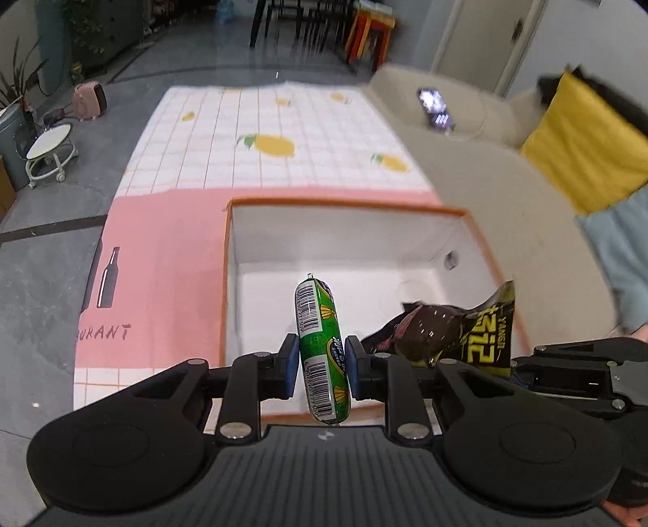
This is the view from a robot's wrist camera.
Prompt: If you measured from the camera, would the point at column 385, row 309 or the point at column 475, row 71 be closer?
Response: The point at column 385, row 309

Prompt: What is the Euclidean distance between the point at column 440, row 196 and the checked tablecloth at column 262, row 134?
Response: Approx. 38.7 cm

Prompt: At which pixel can you see a beige sofa, and how far away, in cm?
Response: column 506, row 194, 62.9 cm

Prompt: Determine whether the phone is positioned at a distance of less than 30 cm from the camera. Reply YES or NO.
Response: NO

